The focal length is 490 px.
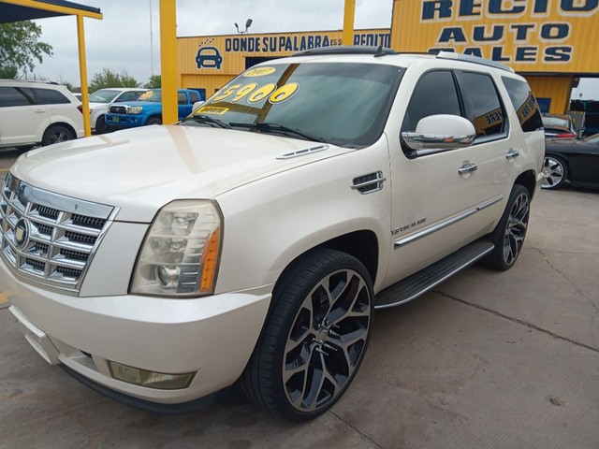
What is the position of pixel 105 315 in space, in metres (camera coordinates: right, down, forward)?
(-0.73, 0.34, 1.85)

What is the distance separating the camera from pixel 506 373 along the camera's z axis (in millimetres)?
3016

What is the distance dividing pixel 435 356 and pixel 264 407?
4.52 feet

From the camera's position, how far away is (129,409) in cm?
254

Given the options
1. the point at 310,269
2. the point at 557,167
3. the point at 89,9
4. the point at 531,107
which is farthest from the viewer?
the point at 89,9

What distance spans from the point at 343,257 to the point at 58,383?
1751mm

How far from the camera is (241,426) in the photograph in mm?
2447

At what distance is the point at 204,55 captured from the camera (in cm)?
2838

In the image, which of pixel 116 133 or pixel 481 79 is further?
pixel 481 79

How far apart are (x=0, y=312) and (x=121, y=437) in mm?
1784

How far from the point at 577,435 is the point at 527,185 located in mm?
3017

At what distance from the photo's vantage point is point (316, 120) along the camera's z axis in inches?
117

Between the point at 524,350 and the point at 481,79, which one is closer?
the point at 524,350

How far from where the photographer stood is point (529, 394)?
281 cm

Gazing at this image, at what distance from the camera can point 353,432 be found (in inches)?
95.8

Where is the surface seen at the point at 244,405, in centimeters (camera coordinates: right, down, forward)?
(-29, 96, 260)

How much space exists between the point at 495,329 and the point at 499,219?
3.95 ft

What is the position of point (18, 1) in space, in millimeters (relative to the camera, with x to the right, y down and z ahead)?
(-5734, -4551, 10023)

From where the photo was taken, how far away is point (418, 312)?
3.81 m

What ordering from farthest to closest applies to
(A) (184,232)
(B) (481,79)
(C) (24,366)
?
1. (B) (481,79)
2. (C) (24,366)
3. (A) (184,232)

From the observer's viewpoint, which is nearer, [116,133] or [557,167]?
[116,133]

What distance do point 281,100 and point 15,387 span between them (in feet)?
7.51

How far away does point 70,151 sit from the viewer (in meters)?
2.64
